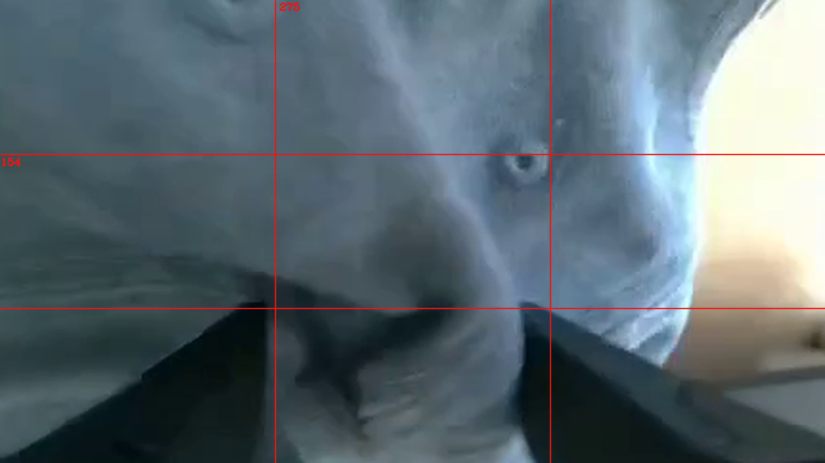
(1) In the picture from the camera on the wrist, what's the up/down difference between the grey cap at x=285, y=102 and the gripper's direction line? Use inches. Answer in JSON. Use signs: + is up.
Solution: {"up_in": 1.6}
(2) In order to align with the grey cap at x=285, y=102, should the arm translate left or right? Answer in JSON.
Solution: {"answer": "left"}
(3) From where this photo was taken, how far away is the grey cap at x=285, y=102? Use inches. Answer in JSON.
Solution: {"answer_in": 3.5}
